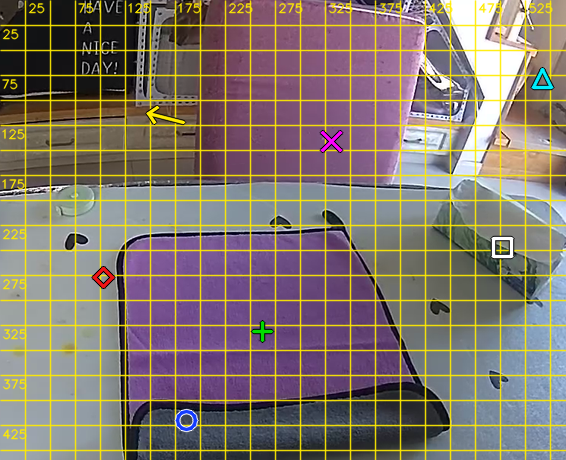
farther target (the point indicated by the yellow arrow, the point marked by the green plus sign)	point indicated by the yellow arrow
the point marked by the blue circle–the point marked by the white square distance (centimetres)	46
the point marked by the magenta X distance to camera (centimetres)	199
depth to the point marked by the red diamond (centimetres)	60
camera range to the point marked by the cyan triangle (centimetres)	288
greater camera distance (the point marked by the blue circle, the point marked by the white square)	point marked by the white square
